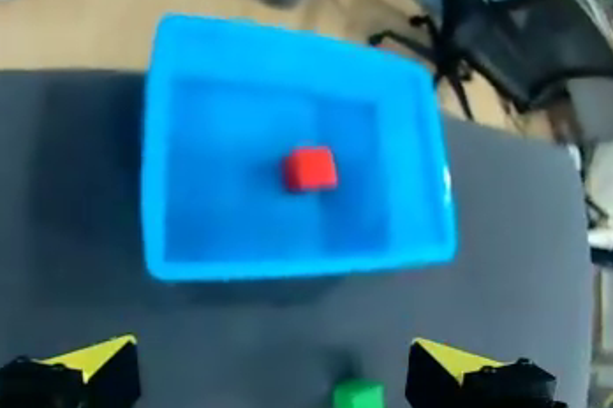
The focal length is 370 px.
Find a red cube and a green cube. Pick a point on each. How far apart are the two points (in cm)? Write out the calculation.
Red cube: at (309, 169), depth ≈ 27.7 cm
Green cube: at (358, 400), depth ≈ 26.4 cm
Difference in the image plane ≈ 18.7 cm
Depth difference = 27.7 − 26.4 = 1.3 cm
Distance = √(difference in the image plane² + depth difference²) = √(18.7² + 1.3²) = 18.7 cm
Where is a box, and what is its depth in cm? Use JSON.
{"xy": [178, 201], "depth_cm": 26.7}
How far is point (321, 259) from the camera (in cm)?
22.4
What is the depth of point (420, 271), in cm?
34.4
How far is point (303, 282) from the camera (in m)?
0.29
